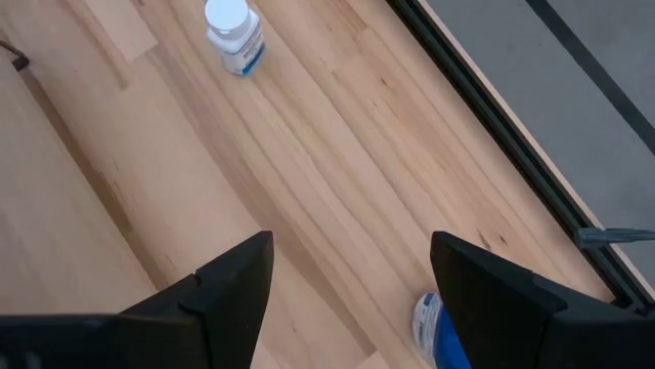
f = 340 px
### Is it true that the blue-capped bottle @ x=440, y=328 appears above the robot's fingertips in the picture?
no

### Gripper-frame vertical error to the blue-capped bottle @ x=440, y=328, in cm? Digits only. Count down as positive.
+15.8

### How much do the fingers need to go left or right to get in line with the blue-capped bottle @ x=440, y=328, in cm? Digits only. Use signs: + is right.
+8.8

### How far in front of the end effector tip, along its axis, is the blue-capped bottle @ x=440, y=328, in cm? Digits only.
12.8

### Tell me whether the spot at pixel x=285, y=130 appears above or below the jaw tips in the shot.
above

